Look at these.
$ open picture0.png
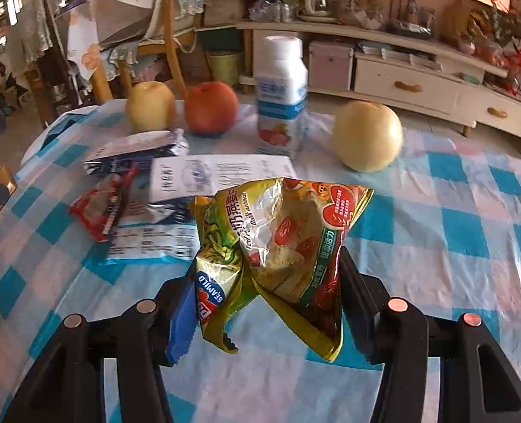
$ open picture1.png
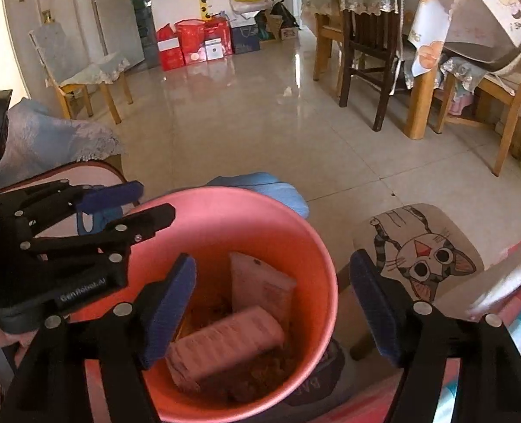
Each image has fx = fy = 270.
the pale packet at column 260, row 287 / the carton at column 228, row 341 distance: 7.4 centimeters
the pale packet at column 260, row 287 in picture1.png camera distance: 29.8 centimeters
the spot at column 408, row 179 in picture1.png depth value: 95.0 centimeters
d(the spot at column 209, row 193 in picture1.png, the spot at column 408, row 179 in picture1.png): 95.6 centimeters
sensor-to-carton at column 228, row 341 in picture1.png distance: 27.0 centimeters
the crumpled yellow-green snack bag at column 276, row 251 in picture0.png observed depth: 10.2 centimeters
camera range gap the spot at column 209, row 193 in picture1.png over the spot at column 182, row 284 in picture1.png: 15.7 centimeters
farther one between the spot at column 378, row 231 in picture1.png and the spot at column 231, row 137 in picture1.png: the spot at column 231, row 137 in picture1.png
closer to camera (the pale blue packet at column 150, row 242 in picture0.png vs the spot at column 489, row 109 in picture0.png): the pale blue packet at column 150, row 242 in picture0.png
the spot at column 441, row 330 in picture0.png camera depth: 6.3 centimeters
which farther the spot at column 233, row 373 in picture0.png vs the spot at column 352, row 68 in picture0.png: the spot at column 352, row 68 in picture0.png
